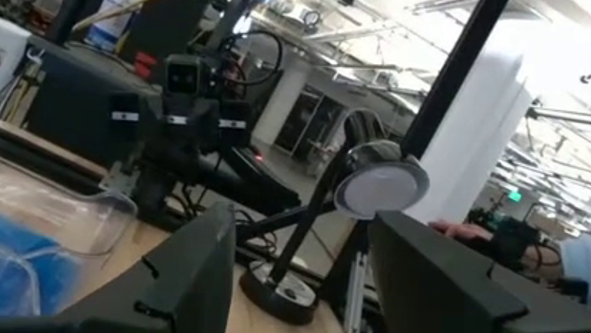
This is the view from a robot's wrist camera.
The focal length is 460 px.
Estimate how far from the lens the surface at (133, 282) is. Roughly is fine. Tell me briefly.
Around 66mm.
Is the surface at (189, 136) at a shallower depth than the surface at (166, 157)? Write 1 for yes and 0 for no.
1
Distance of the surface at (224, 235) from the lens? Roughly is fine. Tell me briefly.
87mm from the camera.
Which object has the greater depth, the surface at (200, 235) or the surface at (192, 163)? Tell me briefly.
The more distant is the surface at (192, 163).
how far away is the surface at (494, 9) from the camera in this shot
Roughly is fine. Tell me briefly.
Somewhere near 735mm.
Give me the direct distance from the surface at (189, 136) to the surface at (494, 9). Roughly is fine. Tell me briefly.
Estimated: 517mm.
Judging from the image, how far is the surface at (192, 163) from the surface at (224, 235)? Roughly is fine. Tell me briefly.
684mm
